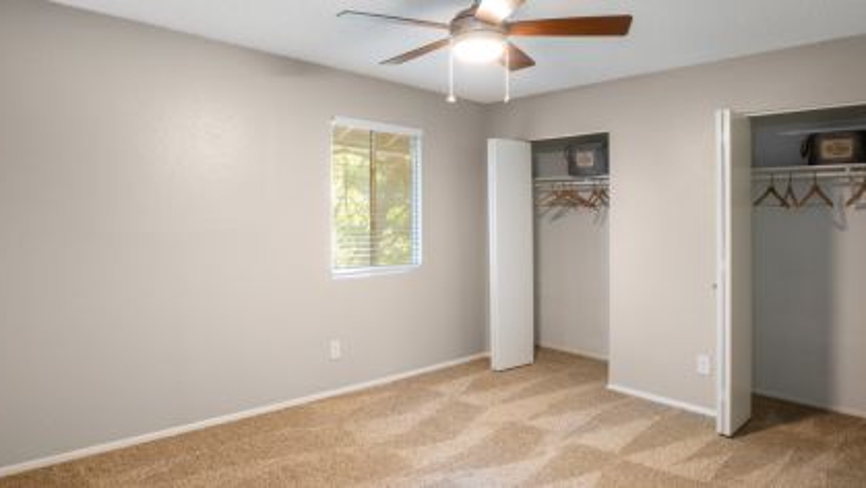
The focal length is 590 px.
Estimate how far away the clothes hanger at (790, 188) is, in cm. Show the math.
Edge pixels: (789, 174), (797, 206)
Actual size ≈ 21.9 cm
Size in the image = √((797 − 789)² + (206 − 174)²) = 33 px
Depth = focal length × actual size / size in the image = 590 × 21.9 / 33 = 391.5 cm
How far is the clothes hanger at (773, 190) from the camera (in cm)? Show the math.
Edge pixels: (752, 204), (789, 204)
Actual size ≈ 25.4 cm
Size in the image = 789 − 752 = 37 px
Depth = focal length × actual size / size in the image = 590 × 25.4 / 37 = 405.0 cm
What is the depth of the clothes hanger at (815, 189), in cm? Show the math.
Edge pixels: (798, 203), (833, 203)
Actual size ≈ 23.1 cm
Size in the image = 833 − 798 = 35 px
Depth = focal length × actual size / size in the image = 590 × 23.1 / 35 = 389.4 cm
